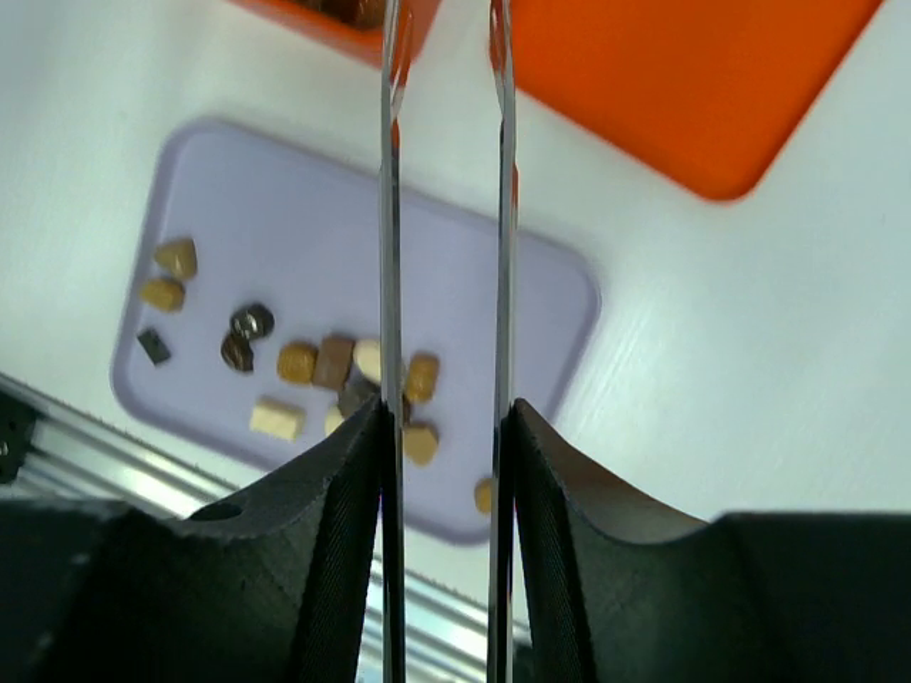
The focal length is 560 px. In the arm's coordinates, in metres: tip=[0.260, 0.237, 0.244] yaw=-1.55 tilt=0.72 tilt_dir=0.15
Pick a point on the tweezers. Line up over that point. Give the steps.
Tweezers: at (400, 32)
Spot straight below the gripper: (491, 315)
Offset right in the image ≈ -0.058 m
Offset up in the image ≈ 0.176 m
Image right, in the arm's axes = (cos(yaw), sin(yaw)) = (cos(-1.55), sin(-1.55)) = (0.021, -1.000)
Image up, in the arm's axes = (-sin(yaw), cos(yaw)) = (1.000, 0.021)
Move = offset right × image right + offset up × image up = -0.058 × (0.021, -1.000) + 0.176 × (1.000, 0.021) = (0.175, 0.062) m
Goal = tip + move = (0.260, 0.237) + (0.175, 0.062) = (0.435, 0.299) m
Length of the move = √(0.175² + 0.062²) = 0.186 m
Lined up already (within 0.02 m)? 0.186 ≥ 0.02, so no
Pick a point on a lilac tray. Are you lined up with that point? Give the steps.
Lilac tray: at (279, 219)
Spot straight below the gripper: (491, 315)
Offset right in the image ≈ -0.144 m
Offset up in the image ≈ 0.062 m
Image right, in the arm's axes = (cos(yaw), sin(yaw)) = (cos(-1.55), sin(-1.55)) = (0.021, -1.000)
Image up, in the arm's axes = (-sin(yaw), cos(yaw)) = (1.000, 0.021)
Move = offset right × image right + offset up × image up = -0.144 × (0.021, -1.000) + 0.062 × (1.000, 0.021) = (0.059, 0.145) m
Goal = tip + move = (0.260, 0.237) + (0.059, 0.145) = (0.319, 0.382) m
Length of the move = √(0.059² + 0.145²) = 0.157 m
Lined up (within 0.02 m)? 0.157 ≥ 0.02, so no
